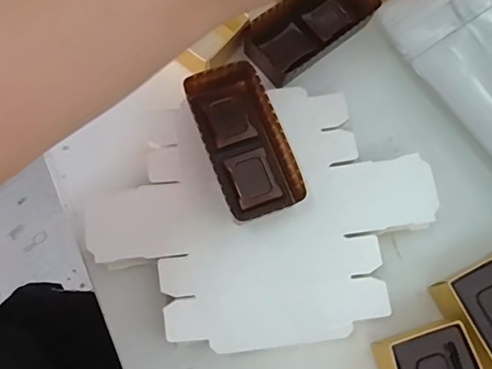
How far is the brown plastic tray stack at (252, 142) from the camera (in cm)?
32.8
